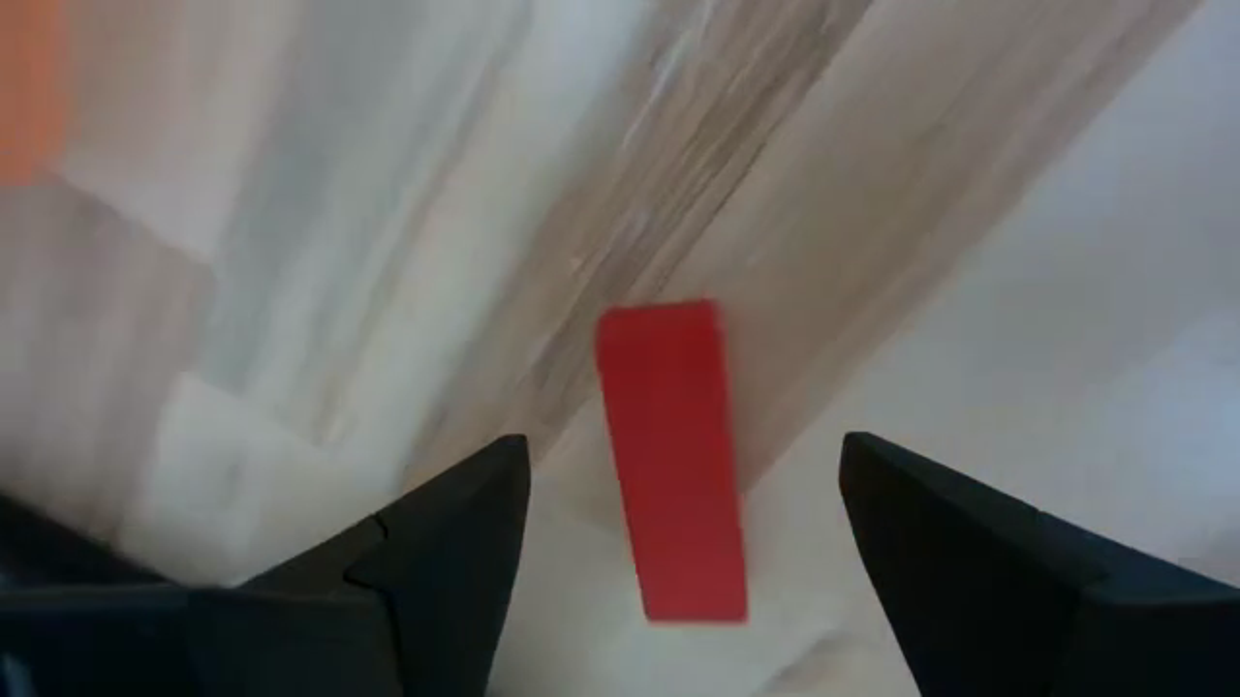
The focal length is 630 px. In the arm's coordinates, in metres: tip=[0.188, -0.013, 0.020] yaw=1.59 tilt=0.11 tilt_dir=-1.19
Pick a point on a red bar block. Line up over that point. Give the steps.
Red bar block: pixel (667, 461)
Where the gripper would land: (687, 408)
Offset right in the picture ≈ -0.004 m
Offset up in the picture ≈ -0.013 m
Picture right, in the arm's axes = (cos(yaw), sin(yaw)) = (cos(1.59), sin(1.59)) = (-0.019, 1.000)
Picture up, in the arm's axes = (-sin(yaw), cos(yaw)) = (-1.000, -0.019)
Move = offset right × picture right + offset up × picture up = -0.004 × (-0.019, 1.000) + (-0.013) × (-1.000, -0.019) = (0.013, -0.004) m
Goal = tip + move = (0.188, -0.013) + (0.013, -0.004) = (0.201, -0.017) m
Length of the move = √(0.013² + (-0.004)²) = 0.014 m
Lined up before the move (within 0.02 m)? 0.014 < 0.02, so yes
